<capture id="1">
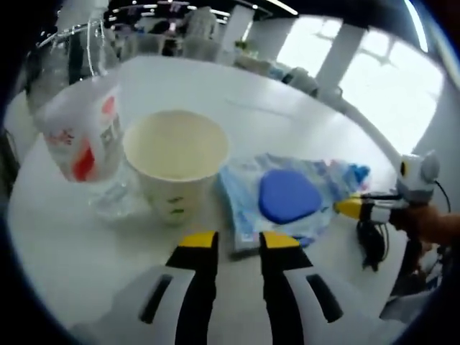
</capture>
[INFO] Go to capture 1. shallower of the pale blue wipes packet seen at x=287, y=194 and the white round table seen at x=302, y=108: the pale blue wipes packet
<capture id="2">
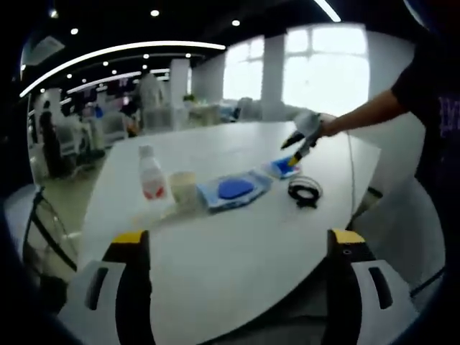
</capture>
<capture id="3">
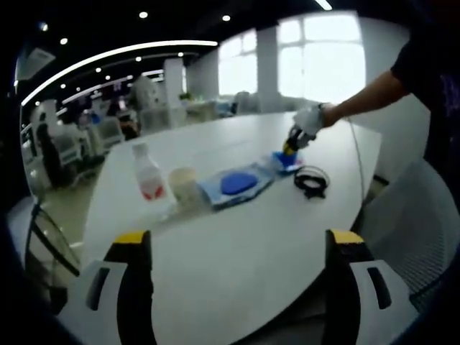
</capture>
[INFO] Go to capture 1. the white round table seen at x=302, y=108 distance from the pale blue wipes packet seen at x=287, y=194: 54.0 centimeters
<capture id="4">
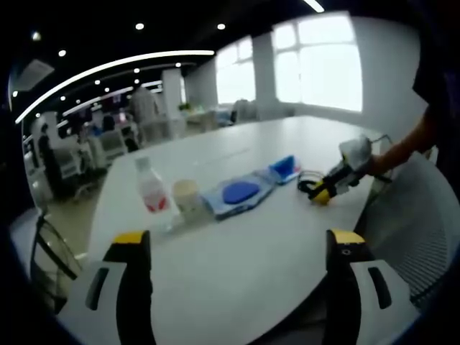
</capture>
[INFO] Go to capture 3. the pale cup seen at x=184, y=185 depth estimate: 29.9 centimeters
